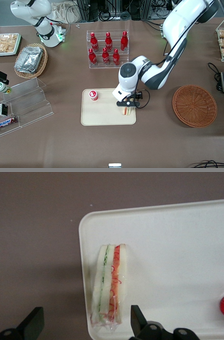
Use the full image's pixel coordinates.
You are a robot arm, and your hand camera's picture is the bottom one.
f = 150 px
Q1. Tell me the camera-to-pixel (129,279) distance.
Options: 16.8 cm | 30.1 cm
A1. 30.1 cm

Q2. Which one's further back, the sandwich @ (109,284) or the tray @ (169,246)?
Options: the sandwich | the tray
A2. the tray

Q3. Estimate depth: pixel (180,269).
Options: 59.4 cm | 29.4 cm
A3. 29.4 cm

